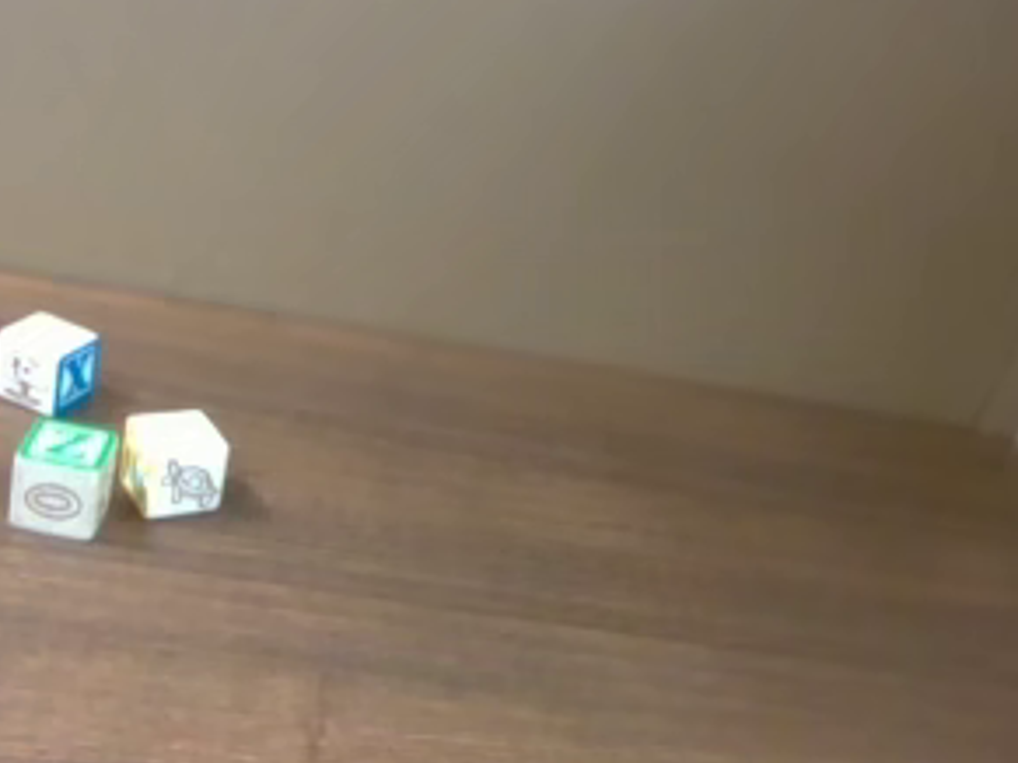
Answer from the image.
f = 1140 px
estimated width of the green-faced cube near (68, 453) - 1.3 inches
